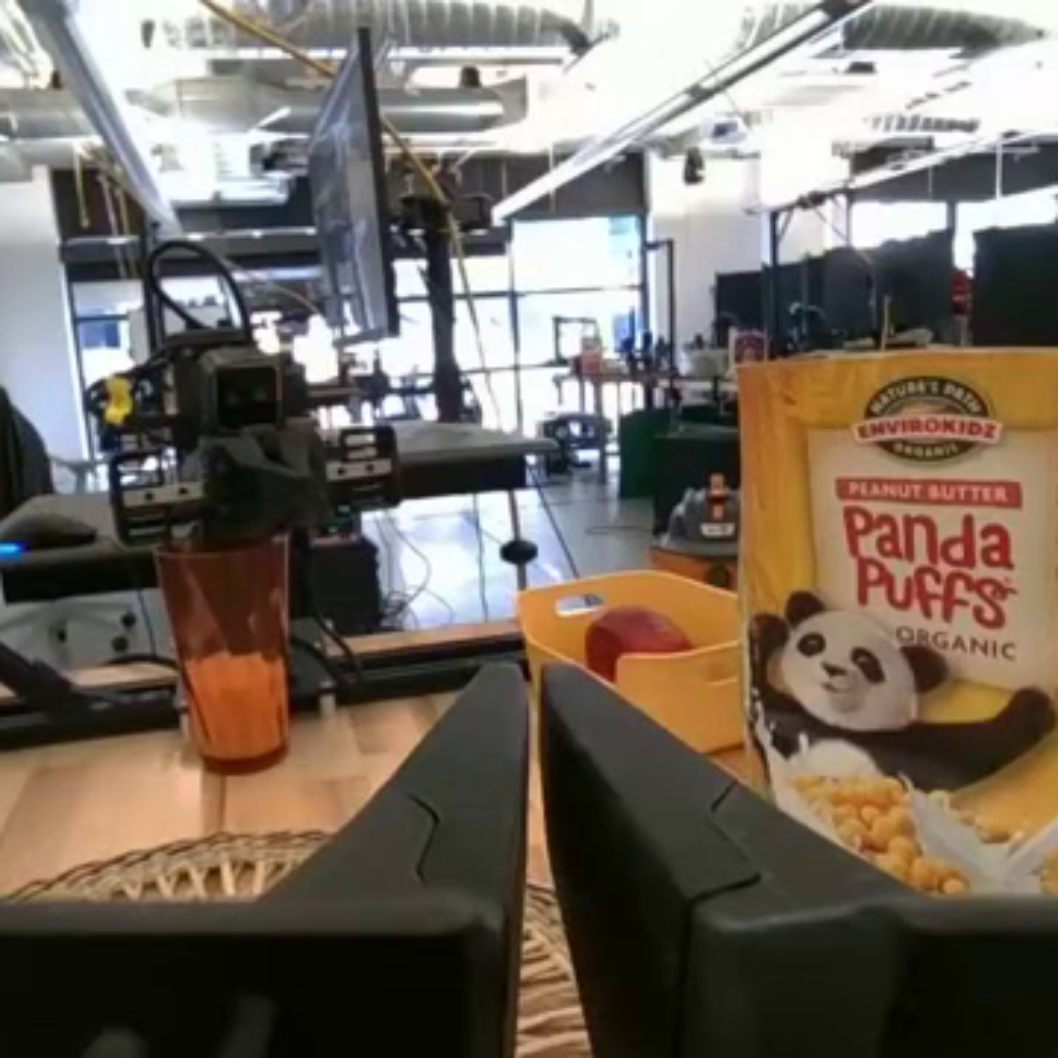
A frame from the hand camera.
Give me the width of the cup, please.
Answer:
about 2.8 in
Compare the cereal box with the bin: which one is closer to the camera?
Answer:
the cereal box
